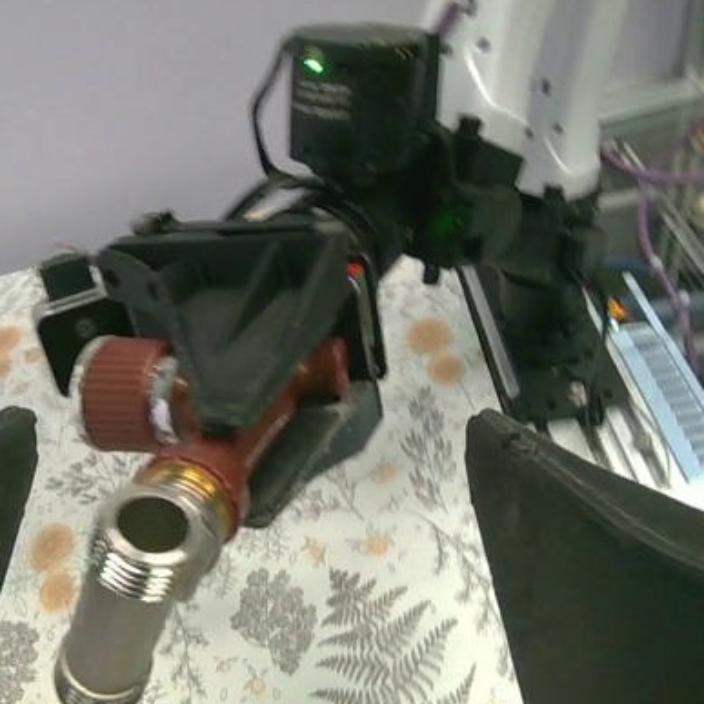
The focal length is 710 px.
**Question:** Estimate the left/right move needed to align the gripper with the small silvery threaded fitting @ (153, 541). (Unit: millimeters)
**Answer:** Left: 18 millimetres

**Question:** Give the depth of the small silvery threaded fitting @ (153, 541) relative to the camera. (Unit: millimeters)
**Answer:** Around 140 millimetres

